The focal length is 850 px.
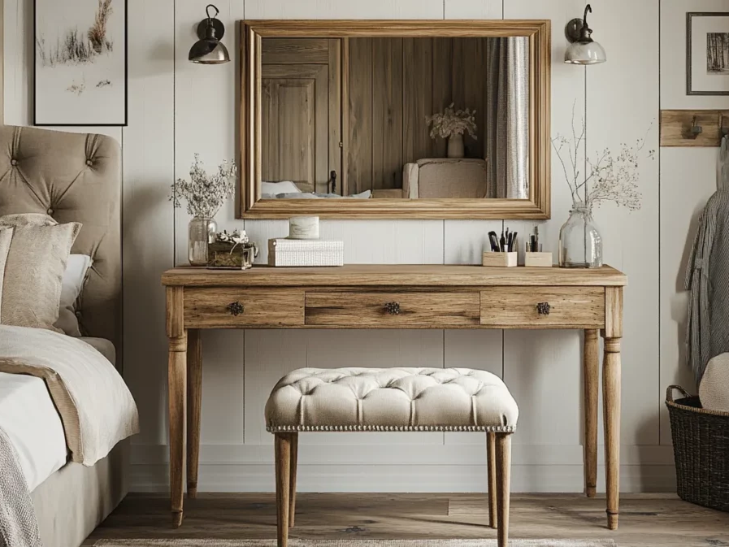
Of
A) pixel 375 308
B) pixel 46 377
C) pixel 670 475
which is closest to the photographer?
pixel 46 377

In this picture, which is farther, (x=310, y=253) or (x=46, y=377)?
(x=310, y=253)

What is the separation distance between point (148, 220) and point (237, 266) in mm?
550

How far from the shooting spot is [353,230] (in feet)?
10.1

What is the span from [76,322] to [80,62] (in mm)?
932

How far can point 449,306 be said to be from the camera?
2587 millimetres

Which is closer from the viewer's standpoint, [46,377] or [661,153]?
[46,377]

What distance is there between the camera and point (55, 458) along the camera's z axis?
6.79ft

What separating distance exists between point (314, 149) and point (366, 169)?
20cm

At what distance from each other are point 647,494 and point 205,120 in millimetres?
2073

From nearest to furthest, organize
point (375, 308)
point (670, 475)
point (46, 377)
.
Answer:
point (46, 377) < point (375, 308) < point (670, 475)

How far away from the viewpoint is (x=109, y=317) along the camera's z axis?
2984mm

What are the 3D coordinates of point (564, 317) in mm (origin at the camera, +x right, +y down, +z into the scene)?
(608, 134, 2569)

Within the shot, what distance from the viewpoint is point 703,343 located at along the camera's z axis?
2.98m

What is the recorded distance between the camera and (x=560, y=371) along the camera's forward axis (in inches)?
121

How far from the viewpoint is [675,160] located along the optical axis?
3.02 metres

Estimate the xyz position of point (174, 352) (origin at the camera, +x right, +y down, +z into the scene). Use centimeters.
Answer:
(-58, 24, 262)

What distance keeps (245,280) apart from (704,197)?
1.67 meters

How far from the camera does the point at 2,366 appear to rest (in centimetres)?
208

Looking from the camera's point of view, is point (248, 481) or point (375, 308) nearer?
point (375, 308)

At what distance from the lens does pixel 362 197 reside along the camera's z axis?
3.06 meters

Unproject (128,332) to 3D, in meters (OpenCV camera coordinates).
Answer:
(-0.86, 0.22, 3.13)

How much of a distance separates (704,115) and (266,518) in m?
2.06
